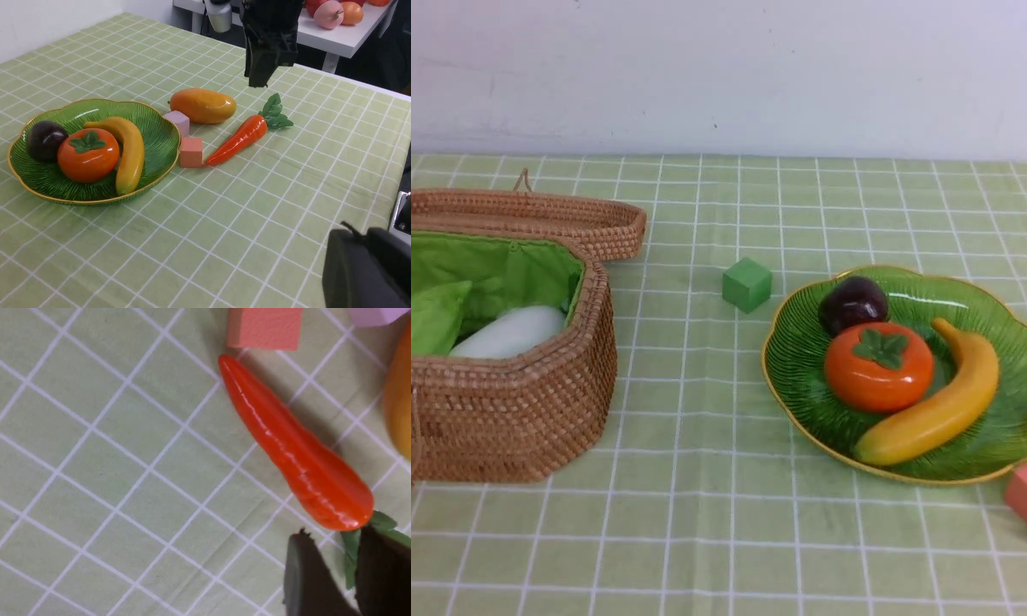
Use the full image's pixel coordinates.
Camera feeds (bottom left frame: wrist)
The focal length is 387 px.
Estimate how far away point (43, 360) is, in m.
0.248
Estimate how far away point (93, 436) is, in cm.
26.3
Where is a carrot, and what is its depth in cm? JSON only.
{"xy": [296, 449], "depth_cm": 24.9}
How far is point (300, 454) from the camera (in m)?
0.249
